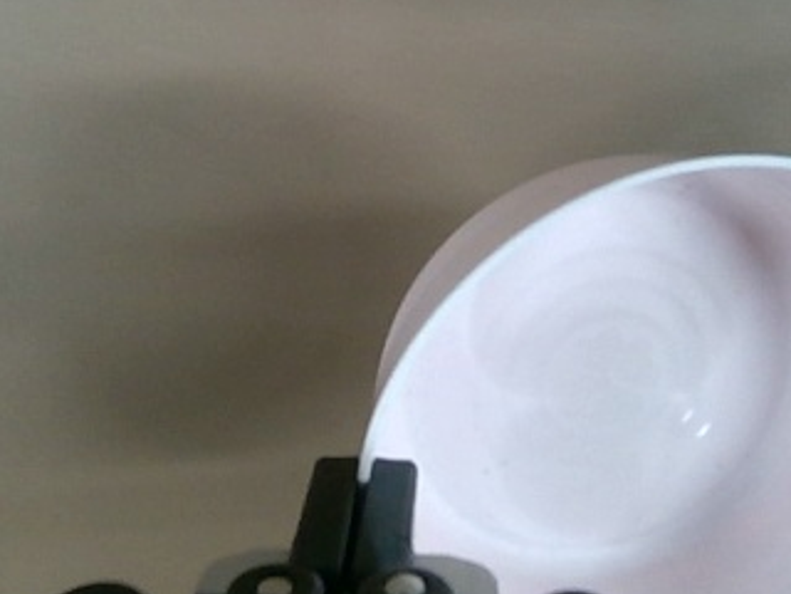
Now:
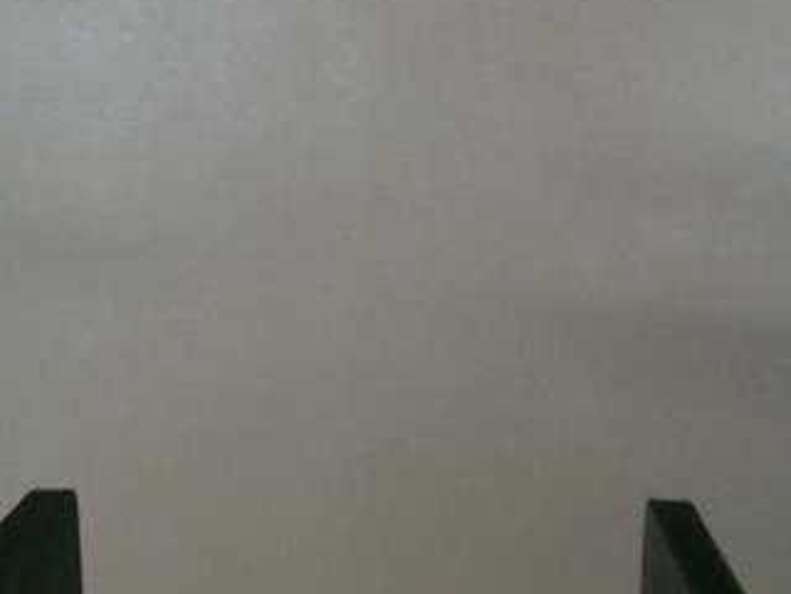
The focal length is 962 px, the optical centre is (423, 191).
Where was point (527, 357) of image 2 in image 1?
[358, 278]
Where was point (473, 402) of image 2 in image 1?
[278, 364]
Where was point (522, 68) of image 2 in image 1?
out of view
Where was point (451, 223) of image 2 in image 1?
[190, 71]
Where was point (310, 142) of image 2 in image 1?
out of view
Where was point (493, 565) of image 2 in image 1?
hidden
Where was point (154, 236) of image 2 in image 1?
out of view
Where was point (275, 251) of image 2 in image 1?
out of view
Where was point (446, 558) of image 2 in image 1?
hidden
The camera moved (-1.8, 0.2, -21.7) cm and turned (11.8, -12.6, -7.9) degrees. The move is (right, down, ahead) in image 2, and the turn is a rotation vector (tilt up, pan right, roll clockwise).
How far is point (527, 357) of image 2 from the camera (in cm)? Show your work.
Same point in image 1: (358, 278)
Lens distortion: small
With the camera's turn undone = (358, 278) rotated by (-11.8, 12.6, 7.9) degrees = (546, 491)
Shift in y = 491 - 357 = 134 px
Pixels from centre = 491 - 191 = 300 px
Depth = (focal length · move down - pixels from centre · move ahead) / shift = (962 · 0.2 - 300 · (-21.7)) / 134 = (192.4 - (-6510)) / 134 = 6702.4 / 134 = 50.0 cm
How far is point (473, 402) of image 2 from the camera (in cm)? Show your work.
Same point in image 1: (278, 364)
Lens distortion: small
With the camera's turn undone = (278, 364) rotated by (-11.8, 12.6, 7.9) degrees = (451, 568)
Shift in y = 568 - 402 = 166 px
Pixels from centre = 568 - 191 = 377 px
Depth = (focal length · move down - pixels from centre · move ahead) / shift = (962 · 0.2 - 377 · (-21.7)) / 166 = (192.4 - (-8180.9)) / 166 = 8373.3 / 166 = 50.4 cm
